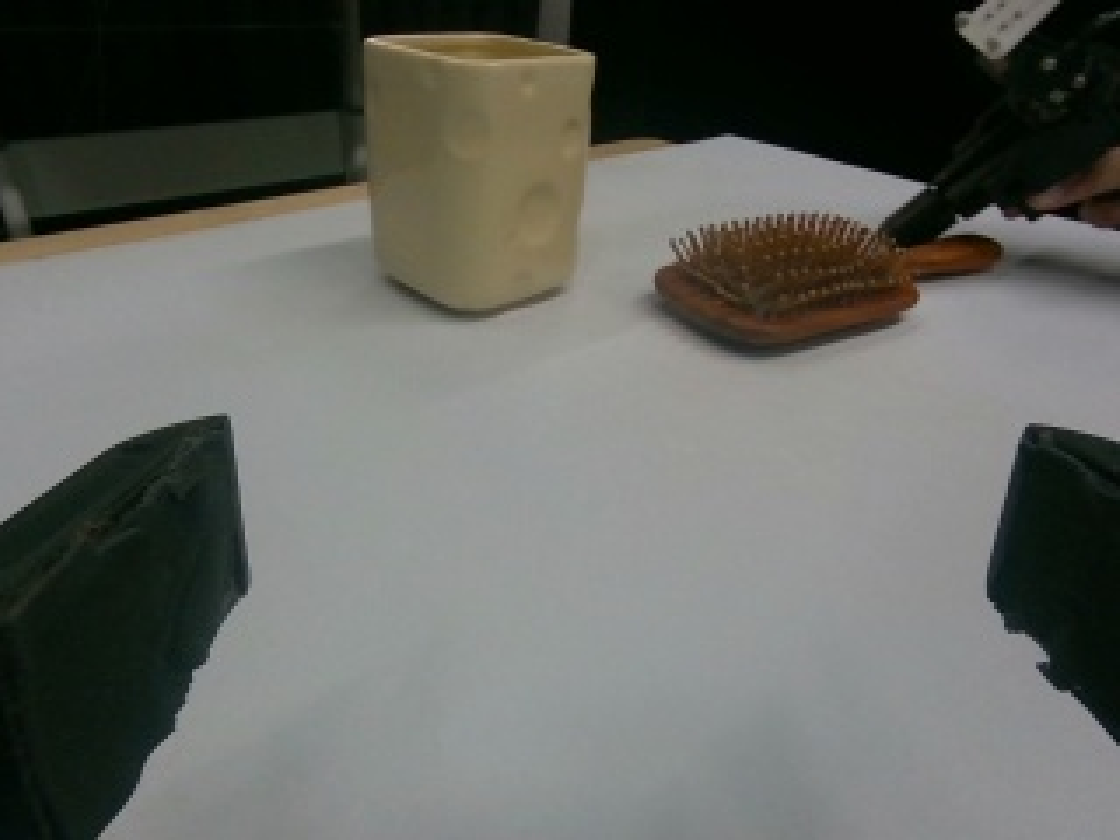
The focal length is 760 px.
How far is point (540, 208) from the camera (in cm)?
34.5
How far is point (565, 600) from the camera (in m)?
0.210
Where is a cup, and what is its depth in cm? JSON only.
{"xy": [477, 96], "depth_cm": 30.1}
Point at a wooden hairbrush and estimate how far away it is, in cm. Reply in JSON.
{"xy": [785, 278], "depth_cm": 34.8}
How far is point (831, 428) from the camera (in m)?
0.296
